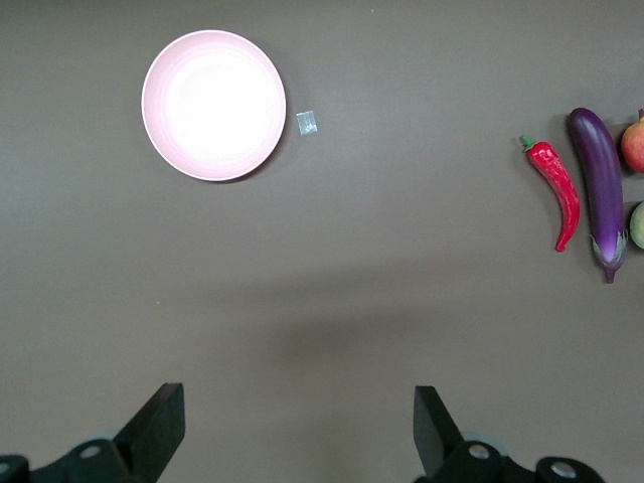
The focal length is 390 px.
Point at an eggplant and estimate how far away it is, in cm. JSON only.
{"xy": [596, 146], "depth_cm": 51.1}
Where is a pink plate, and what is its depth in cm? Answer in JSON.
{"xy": [213, 100], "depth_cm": 54.3}
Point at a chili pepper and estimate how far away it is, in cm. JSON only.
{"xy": [544, 158], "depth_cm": 52.9}
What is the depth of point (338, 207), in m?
0.567
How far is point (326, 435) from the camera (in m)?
0.618
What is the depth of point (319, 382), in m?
0.606
